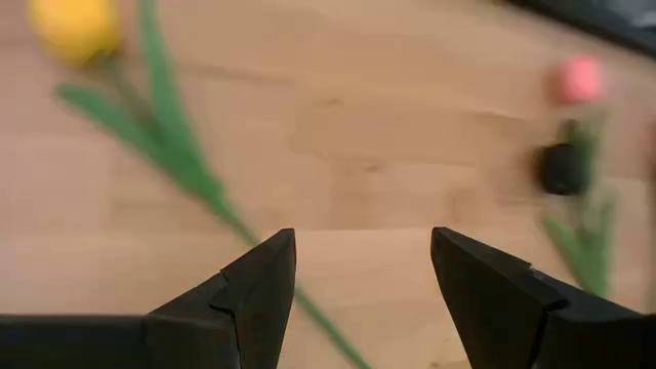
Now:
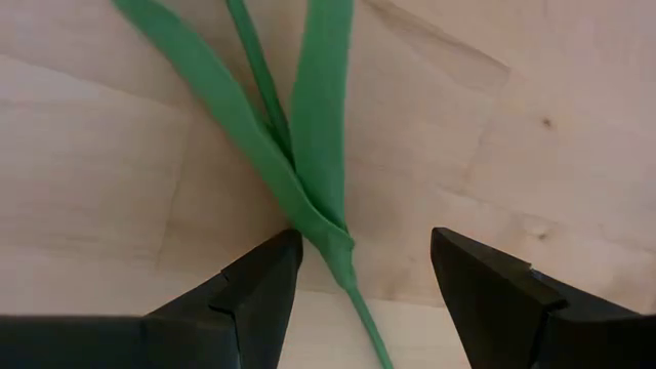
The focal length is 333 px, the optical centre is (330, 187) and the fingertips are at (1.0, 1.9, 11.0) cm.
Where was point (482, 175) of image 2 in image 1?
[300, 139]
